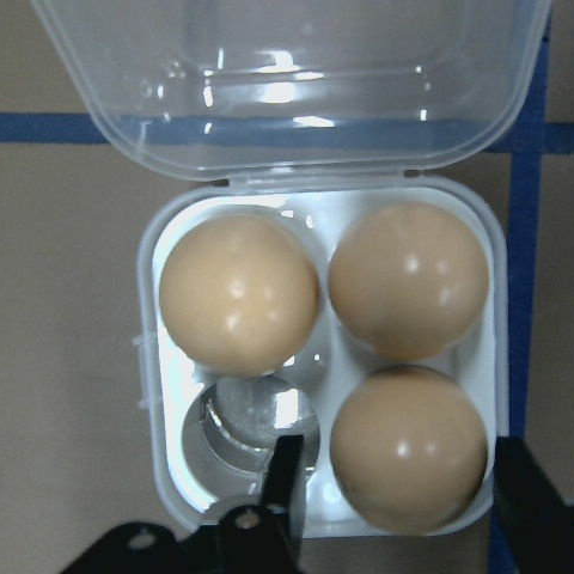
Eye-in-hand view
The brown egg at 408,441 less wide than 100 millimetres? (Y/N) Y
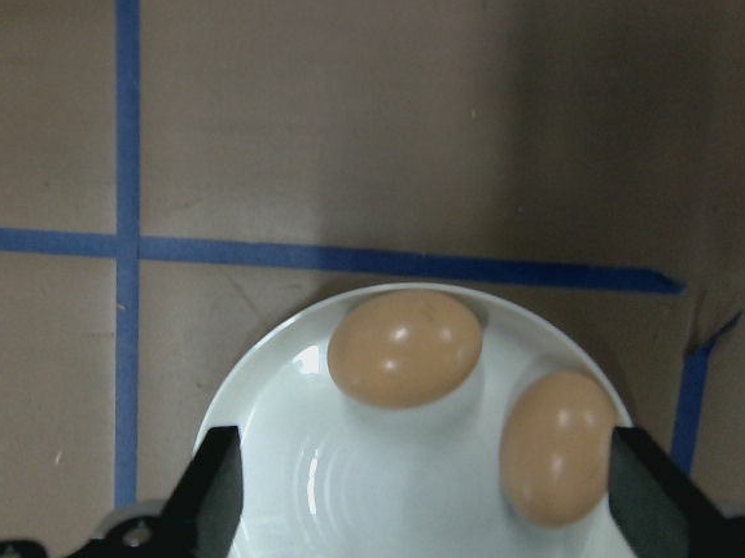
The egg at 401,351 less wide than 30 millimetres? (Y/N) N
